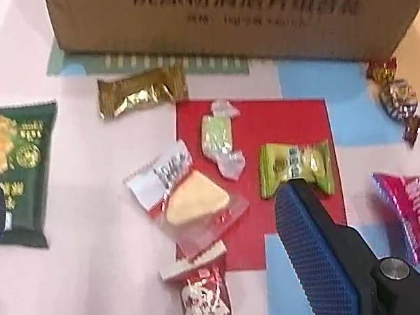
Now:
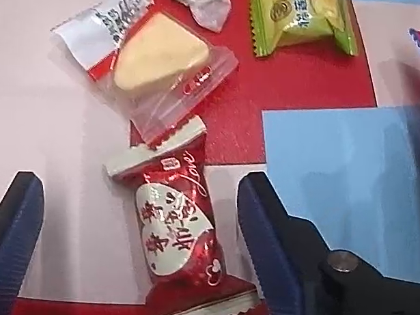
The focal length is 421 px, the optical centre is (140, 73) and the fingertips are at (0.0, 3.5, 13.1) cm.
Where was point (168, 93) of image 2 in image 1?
[202, 227]
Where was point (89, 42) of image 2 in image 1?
[148, 191]
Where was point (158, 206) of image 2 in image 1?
[195, 299]
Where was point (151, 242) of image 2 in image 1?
out of view
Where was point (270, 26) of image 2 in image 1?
[272, 176]
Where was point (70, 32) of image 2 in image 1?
[137, 185]
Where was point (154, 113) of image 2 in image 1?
[193, 239]
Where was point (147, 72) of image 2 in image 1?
[188, 212]
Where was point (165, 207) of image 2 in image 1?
[200, 299]
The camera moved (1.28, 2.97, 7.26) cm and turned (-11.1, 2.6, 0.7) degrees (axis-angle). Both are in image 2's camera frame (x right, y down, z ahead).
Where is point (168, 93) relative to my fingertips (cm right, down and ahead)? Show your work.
Same point in image 1: (202, 227)
Lens distortion: too large to triangulate
Depth by eye ≈ 13.7 cm
Right of the camera = (x - centre x) × depth / focal length = (168 - 140) × 13.7 / 421 = 0.9 cm
Down from the camera = (y - centre y) × depth / focal length = (93 - 73) × 13.7 / 421 = 0.7 cm
Offset = (right, down, depth) - fingertips = (0.9, 0.7, 13.7) - (0.0, 3.5, 13.1) = (0.9, -2.8, 0.6) cm
Would the fingertips close on that exact spot? no
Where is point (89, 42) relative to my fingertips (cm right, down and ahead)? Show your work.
Same point in image 1: (148, 191)
Lens distortion: small
With the camera's turn undone = (148, 191) rotated by (11.1, -2.6, -0.7) degrees = (130, 107)
Disparity in y = 107 - 42 = 65 px
Pixels from centre = 107 - 73 = 34 px
Depth = (focal length × move down - pixels from centre × move ahead) / disparity = (421 × 2.97 - 34 × 7.26) / 65 = (1250.37 - 246.84) / 65 = 1003.53 / 65 = 15.4 cm
Right of the camera = (x - centre x) × depth / focal length = (89 - 140) × 15.4 / 421 = -1.9 cm
Down from the camera = (y - centre y) × depth / focal length = (42 - 73) × 15.4 / 421 = -1.1 cm
Offset = (right, down, depth) - fingertips = (-1.9, -1.1, 15.4) - (0.0, 3.5, 13.1) = (-1.9, -4.6, 2.3) cm
Would the fingertips close on that exact spot? no
